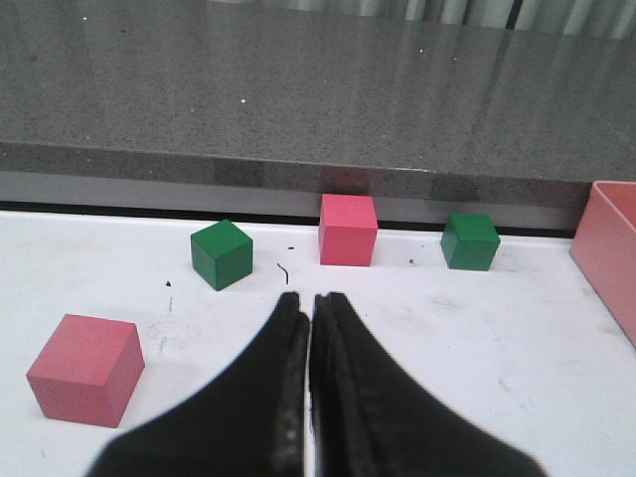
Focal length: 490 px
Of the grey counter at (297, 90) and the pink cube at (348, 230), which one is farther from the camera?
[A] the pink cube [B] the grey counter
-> [B] the grey counter
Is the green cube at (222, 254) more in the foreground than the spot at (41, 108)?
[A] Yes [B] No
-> [A] Yes
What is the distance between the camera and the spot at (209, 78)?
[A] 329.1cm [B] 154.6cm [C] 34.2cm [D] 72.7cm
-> [D] 72.7cm
